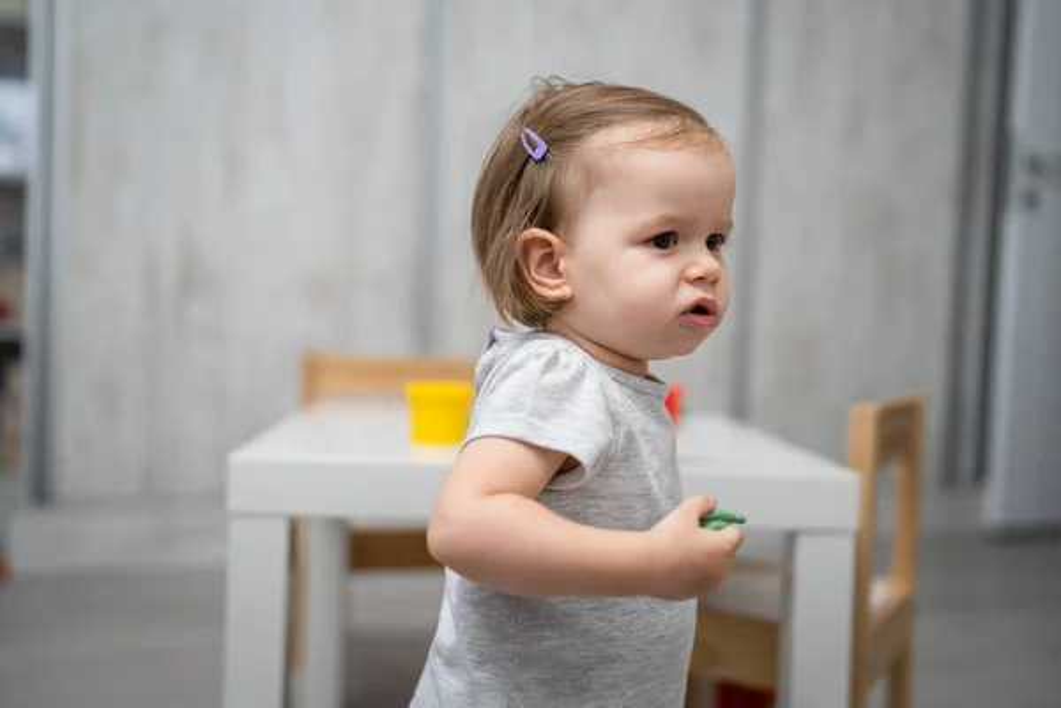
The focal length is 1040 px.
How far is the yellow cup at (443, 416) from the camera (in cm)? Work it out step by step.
Opposite edges: (405, 394), (473, 394)
True size: about 7.5 cm
Apparent size = 473 - 405 = 68 px
Distance = focal length * true size / apparent size = 1040 * 7.5 / 68 = 114.7 cm
